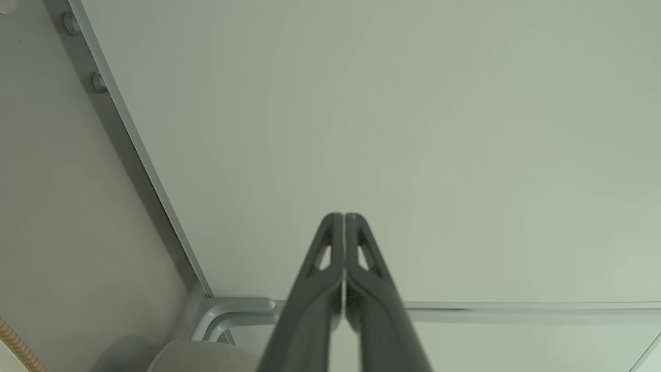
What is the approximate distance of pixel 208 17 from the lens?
52.8 cm

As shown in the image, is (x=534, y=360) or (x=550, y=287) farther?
(x=534, y=360)

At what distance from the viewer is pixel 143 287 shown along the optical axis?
75.1cm

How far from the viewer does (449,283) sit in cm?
78.3

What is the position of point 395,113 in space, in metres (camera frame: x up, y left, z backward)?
(0.117, -0.107, -0.581)

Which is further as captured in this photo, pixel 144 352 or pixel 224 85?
pixel 144 352

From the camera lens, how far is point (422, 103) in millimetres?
566

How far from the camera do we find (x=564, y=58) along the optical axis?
0.496 metres

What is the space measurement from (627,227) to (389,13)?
22.90 inches

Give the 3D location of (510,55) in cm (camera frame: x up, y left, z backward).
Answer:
(18.7, -25.6, -50.7)

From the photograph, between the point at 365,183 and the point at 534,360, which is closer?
the point at 365,183

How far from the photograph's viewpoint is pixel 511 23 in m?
0.485

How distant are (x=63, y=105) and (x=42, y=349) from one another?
38.8 cm

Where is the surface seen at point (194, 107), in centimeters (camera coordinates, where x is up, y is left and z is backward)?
(13.3, 23.0, -60.9)

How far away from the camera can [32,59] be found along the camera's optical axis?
0.529 meters

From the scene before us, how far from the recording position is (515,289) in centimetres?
76.5

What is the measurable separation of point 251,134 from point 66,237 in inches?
13.74

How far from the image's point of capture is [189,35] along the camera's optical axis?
544mm

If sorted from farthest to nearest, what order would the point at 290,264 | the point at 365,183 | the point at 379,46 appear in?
1. the point at 290,264
2. the point at 365,183
3. the point at 379,46

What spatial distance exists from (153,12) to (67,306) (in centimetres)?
48.6

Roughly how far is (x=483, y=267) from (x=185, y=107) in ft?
2.179

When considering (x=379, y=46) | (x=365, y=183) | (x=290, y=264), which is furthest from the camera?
(x=290, y=264)

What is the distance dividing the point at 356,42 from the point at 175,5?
0.878 ft
